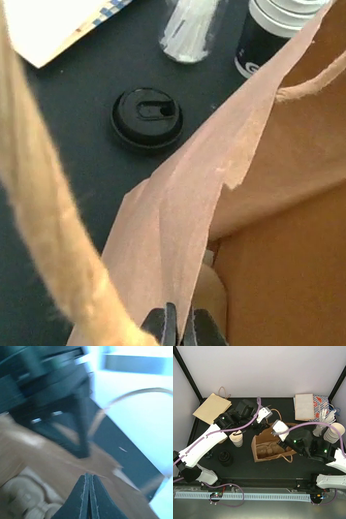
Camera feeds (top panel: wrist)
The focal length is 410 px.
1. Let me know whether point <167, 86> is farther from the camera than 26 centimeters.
Yes
